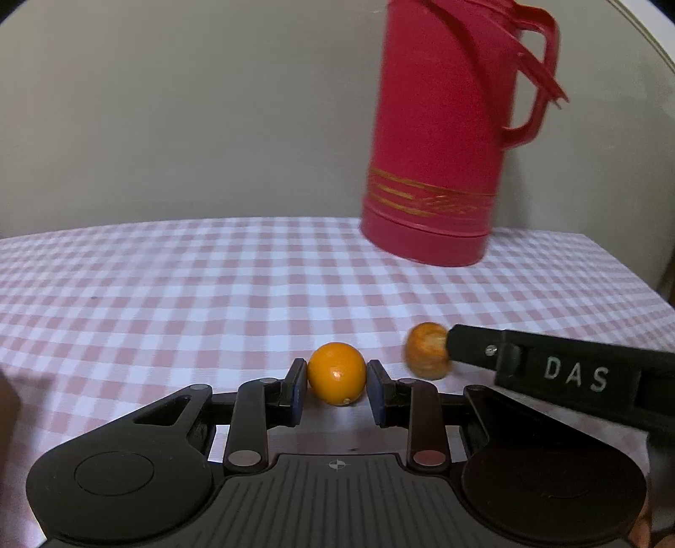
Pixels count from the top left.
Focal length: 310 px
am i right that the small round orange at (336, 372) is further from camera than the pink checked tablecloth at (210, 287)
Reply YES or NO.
NO.

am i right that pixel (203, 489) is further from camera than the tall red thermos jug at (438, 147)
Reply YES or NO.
NO.

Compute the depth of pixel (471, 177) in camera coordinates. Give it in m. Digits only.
0.258

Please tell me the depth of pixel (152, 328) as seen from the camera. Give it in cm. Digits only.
19.3

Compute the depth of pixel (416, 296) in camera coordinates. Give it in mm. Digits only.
254

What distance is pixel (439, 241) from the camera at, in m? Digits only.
0.288

